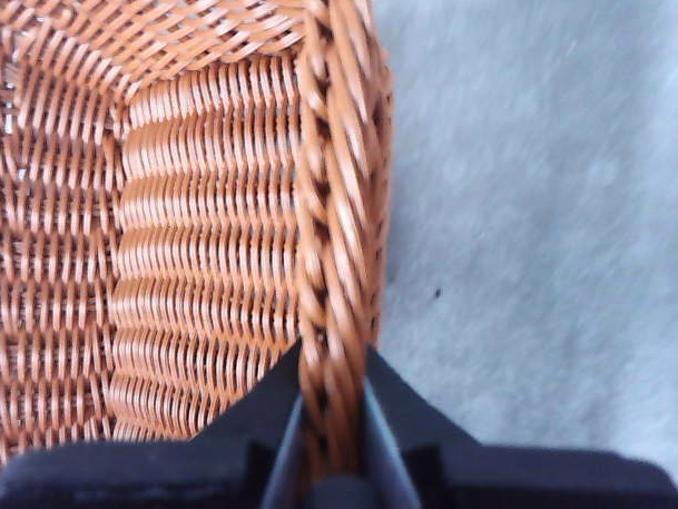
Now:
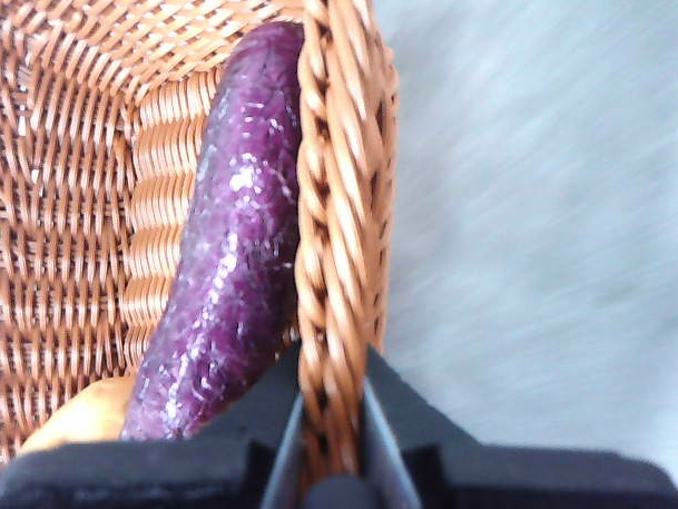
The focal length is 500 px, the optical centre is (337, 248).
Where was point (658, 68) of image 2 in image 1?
[416, 92]
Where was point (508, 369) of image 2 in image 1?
hidden
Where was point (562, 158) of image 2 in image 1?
hidden
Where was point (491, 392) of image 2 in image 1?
hidden
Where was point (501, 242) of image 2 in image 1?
hidden
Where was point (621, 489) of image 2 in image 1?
on the gripper
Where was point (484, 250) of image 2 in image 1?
hidden
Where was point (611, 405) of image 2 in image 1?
hidden
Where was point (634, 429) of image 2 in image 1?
hidden
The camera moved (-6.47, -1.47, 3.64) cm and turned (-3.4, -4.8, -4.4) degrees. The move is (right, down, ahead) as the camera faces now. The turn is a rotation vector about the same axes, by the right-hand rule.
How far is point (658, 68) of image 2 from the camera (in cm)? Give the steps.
In image 1: (416, 92)
Lens distortion: small
Without the rotation = (416, 92) rotated by (3.4, 4.8, 4.4) degrees = (475, 64)
Parallax in x = 475 - 658 = -183 px
Pixels from centre = 475 - 337 = 138 px
Depth = (focal length × move right - pixels from centre × move ahead) / parallax = (500 × (-6.47) - 138 × 3.64) / (-183) = (-3235 - 502.32) / (-183) = -3737.32 / (-183) = 20.4 cm
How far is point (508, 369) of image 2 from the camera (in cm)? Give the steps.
In image 1: hidden, so can't triangulate
Depth by eye ≈ 21.7 cm
